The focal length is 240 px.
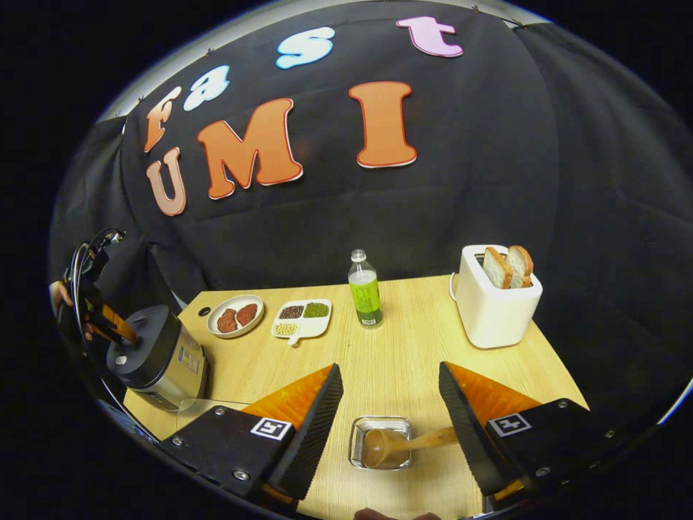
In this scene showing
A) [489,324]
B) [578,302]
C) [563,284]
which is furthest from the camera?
[563,284]

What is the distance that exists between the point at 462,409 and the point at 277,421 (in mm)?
82

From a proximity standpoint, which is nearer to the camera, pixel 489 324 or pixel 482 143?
pixel 489 324

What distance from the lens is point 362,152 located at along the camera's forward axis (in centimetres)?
54.9

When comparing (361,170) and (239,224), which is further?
(239,224)

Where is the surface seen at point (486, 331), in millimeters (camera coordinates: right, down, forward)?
(245, 148, 340)

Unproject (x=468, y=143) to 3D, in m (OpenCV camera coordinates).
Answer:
(0.307, -0.360, 0.478)

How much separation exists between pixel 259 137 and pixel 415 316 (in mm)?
698

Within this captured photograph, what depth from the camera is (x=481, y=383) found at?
0.089 metres

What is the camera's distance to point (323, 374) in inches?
4.89

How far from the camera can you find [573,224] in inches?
16.71

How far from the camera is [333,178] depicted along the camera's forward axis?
600mm

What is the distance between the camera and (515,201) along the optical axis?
20.45 inches

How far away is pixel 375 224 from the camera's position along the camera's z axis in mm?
648

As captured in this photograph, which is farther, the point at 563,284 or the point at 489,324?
the point at 563,284

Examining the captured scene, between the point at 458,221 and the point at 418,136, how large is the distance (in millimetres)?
294

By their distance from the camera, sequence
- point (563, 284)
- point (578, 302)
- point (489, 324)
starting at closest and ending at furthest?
1. point (489, 324)
2. point (578, 302)
3. point (563, 284)

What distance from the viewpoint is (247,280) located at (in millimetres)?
830

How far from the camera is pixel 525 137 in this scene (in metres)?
0.416

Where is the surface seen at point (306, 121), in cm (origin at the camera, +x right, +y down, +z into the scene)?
(-12.9, -42.5, 52.3)

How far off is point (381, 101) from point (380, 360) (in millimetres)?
701

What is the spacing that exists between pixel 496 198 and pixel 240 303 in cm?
87.7

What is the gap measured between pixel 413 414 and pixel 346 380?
0.150 m
